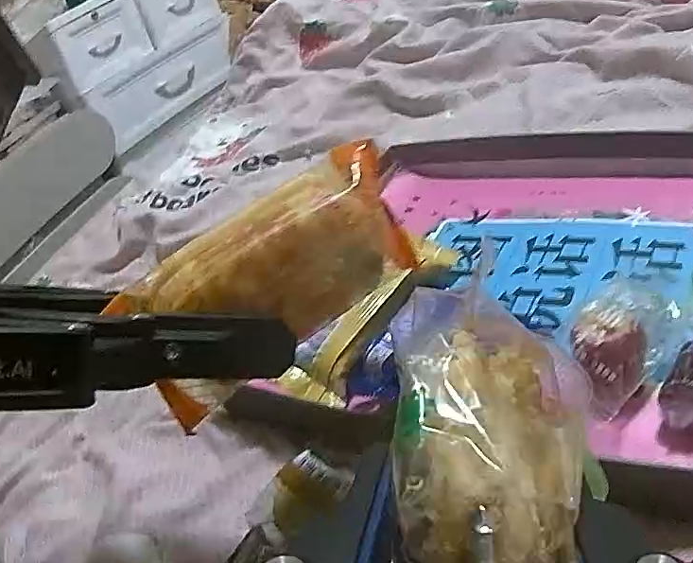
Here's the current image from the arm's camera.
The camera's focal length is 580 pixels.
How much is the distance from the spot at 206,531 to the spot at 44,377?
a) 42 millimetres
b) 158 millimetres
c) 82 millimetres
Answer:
b
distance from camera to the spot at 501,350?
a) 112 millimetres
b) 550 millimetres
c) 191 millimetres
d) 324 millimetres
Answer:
a
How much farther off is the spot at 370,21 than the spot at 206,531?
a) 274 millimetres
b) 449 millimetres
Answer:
b
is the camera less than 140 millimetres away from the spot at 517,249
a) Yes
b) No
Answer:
b
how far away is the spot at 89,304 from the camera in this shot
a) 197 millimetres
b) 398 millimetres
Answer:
a
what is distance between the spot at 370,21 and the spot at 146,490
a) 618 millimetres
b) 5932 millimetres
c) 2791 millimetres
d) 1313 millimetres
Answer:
a
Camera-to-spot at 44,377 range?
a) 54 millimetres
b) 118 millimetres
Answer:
b
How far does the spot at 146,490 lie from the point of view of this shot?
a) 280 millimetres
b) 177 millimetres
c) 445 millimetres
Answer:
a
